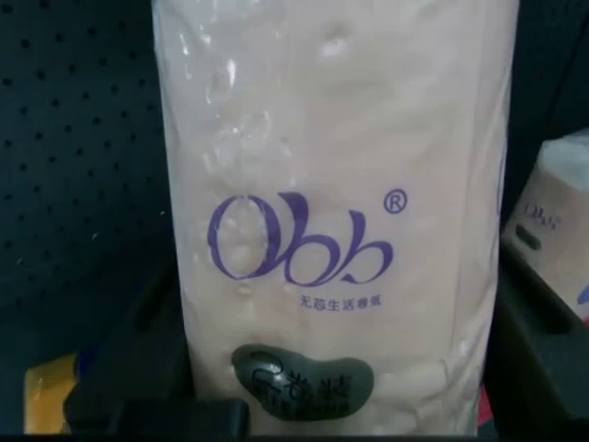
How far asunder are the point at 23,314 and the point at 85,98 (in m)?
0.26

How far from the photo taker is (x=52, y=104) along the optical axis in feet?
1.22

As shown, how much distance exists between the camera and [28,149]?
0.38m

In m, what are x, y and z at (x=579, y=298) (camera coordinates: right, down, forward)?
(0.244, 0.067, 0.338)

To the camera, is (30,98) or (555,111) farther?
(555,111)

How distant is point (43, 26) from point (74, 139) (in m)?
0.10

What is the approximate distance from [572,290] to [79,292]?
19.78 inches

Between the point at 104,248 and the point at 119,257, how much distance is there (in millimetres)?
20

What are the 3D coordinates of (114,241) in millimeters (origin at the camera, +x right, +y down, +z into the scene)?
(-203, 23, 469)

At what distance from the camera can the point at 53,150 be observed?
390mm

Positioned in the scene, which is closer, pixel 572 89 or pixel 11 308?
pixel 11 308

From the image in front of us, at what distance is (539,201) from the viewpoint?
0.30m

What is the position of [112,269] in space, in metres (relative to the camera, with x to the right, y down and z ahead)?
(-0.213, 0.057, 0.485)

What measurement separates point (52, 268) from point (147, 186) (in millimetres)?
139

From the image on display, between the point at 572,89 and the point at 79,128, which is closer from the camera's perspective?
the point at 79,128

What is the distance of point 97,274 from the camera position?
18.86 inches

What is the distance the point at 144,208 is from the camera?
461 mm

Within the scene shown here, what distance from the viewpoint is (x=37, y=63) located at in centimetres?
35.0

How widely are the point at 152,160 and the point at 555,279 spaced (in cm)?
39.3

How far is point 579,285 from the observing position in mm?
323

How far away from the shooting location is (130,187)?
44.2 cm
